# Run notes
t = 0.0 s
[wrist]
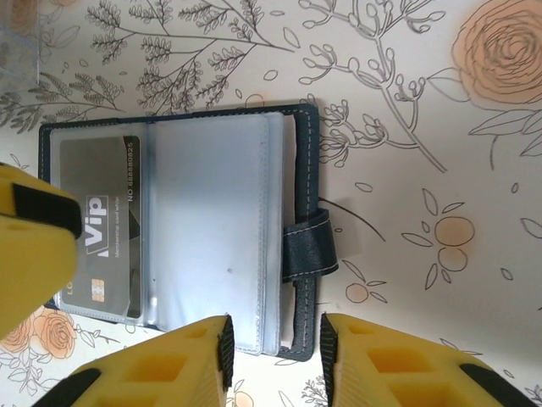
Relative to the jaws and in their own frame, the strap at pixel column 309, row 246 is 0.013m to the right, 0.003m up and 0.039m forward.
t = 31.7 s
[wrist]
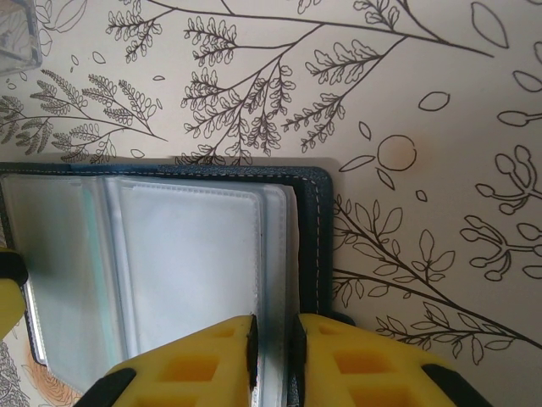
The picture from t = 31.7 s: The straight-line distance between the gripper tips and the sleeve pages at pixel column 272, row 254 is 0.022m.
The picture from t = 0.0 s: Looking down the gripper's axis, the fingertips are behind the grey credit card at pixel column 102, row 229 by 0.072m.
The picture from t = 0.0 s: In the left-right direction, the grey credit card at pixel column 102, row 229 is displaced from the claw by 0.085m to the left.
